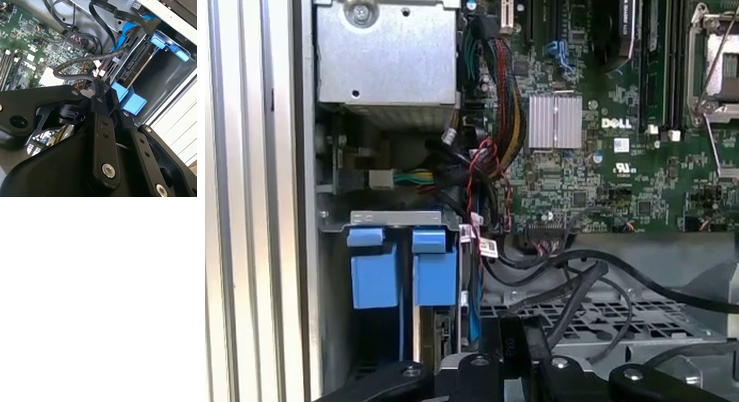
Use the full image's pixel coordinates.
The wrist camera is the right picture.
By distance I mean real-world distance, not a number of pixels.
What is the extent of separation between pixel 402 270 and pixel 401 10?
12.6 centimetres

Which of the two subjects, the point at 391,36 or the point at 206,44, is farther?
the point at 206,44

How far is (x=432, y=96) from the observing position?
19.5 centimetres

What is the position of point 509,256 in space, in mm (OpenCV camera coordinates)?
(32, 47, 358)

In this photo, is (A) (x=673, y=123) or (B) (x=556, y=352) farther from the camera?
(A) (x=673, y=123)

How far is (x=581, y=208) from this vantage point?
0.356 m

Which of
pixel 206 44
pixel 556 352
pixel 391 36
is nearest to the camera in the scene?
pixel 391 36

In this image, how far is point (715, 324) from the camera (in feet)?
0.977

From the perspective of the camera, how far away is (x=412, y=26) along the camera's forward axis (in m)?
0.192

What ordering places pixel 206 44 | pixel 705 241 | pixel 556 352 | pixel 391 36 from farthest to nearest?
pixel 705 241 > pixel 206 44 > pixel 556 352 > pixel 391 36

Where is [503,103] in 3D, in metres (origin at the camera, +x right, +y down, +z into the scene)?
(0.020, -0.063, 0.274)

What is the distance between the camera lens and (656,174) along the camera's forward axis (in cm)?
36.1

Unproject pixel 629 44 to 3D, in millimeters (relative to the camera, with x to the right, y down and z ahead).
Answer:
(105, -104, 280)

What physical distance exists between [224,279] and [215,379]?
84mm

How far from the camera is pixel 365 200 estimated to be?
0.827 feet

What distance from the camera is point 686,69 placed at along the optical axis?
35.2cm

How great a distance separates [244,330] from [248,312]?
16mm

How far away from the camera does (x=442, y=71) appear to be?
195 mm

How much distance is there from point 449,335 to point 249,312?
0.215 metres

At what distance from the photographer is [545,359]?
11.6cm

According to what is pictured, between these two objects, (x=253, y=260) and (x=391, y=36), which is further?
(x=253, y=260)

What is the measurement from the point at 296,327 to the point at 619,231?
28.4cm

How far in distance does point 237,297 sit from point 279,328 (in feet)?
0.138
